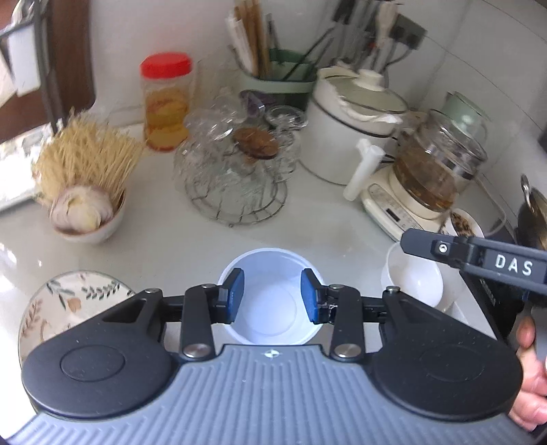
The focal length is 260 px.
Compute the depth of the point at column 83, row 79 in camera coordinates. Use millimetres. 281 mm
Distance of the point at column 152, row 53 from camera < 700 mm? Yes
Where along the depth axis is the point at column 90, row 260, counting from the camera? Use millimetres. 279 mm
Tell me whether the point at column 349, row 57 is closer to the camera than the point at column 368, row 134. No
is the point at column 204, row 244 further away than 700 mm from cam No
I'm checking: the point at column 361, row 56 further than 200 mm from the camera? Yes
